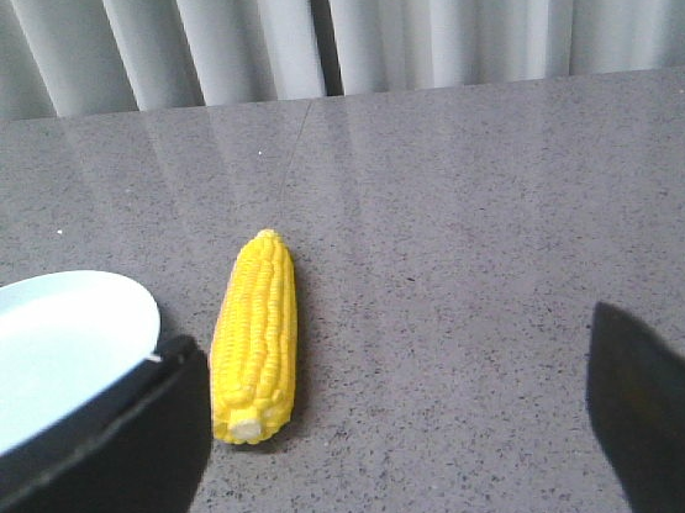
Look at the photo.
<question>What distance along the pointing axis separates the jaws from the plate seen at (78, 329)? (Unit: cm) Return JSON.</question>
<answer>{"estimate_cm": 27.3}</answer>
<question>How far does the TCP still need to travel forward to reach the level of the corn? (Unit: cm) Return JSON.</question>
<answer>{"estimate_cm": 19.4}</answer>
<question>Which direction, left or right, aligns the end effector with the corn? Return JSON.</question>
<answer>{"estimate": "left"}</answer>
